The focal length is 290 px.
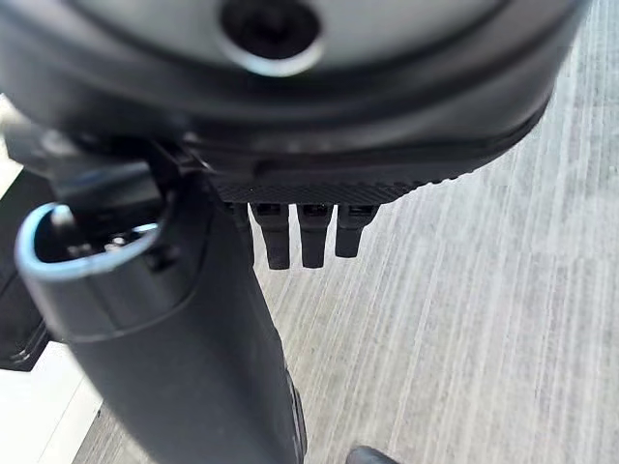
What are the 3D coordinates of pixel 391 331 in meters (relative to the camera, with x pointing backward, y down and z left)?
(-0.701, 0.212, -0.198)

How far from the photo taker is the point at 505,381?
56.7 cm

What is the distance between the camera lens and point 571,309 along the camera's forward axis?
56.3 cm

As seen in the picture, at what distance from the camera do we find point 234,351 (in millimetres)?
64

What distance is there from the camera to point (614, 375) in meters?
0.50

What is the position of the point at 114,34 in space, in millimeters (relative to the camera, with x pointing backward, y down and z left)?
(-40, -29, 27)

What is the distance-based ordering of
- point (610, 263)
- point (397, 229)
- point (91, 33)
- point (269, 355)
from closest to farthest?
point (91, 33)
point (269, 355)
point (610, 263)
point (397, 229)

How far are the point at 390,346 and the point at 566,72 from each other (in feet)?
2.71

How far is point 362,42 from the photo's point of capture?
0.04 m

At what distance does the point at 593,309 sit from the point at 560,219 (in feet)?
0.63

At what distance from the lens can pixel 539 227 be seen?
2.101ft

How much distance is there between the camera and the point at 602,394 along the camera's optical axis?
0.50m

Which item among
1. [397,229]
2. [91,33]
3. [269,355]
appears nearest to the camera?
[91,33]

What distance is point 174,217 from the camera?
0.05 m

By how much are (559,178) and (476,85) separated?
32.23 inches

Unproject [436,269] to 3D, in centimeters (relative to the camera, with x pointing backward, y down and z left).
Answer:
(-70.6, 6.4, -30.9)

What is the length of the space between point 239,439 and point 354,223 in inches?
3.75

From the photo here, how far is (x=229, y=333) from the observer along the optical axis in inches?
2.46

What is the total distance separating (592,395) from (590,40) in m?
0.86

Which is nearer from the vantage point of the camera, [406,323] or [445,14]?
[445,14]

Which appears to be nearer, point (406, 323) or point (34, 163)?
point (34, 163)

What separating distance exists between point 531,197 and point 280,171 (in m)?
0.80

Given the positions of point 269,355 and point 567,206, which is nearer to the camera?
point 269,355
